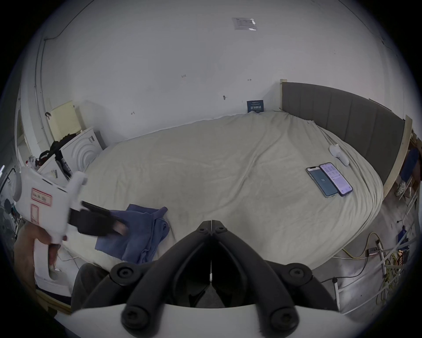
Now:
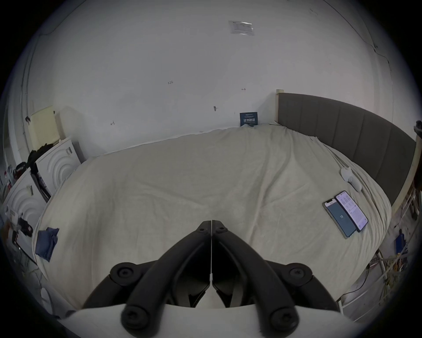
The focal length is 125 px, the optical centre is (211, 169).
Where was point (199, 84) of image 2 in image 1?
[209, 77]
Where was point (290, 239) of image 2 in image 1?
[272, 188]
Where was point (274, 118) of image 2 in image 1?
[278, 105]
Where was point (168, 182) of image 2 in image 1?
[184, 153]
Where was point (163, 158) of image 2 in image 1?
[180, 138]
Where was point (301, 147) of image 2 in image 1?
[296, 128]
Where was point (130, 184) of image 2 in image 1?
[154, 157]
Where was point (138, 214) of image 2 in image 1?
[162, 173]
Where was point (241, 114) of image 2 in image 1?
[248, 102]
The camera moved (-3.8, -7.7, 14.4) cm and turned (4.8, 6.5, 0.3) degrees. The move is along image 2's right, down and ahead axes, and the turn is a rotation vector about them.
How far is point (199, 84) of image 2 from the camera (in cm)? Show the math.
Same point in image 1: (209, 77)
Lens distortion: too large to triangulate
Estimated depth ≈ 86.9 cm
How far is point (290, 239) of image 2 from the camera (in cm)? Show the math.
Same point in image 1: (272, 188)
Lens distortion: too large to triangulate
Estimated depth ≈ 22.3 cm
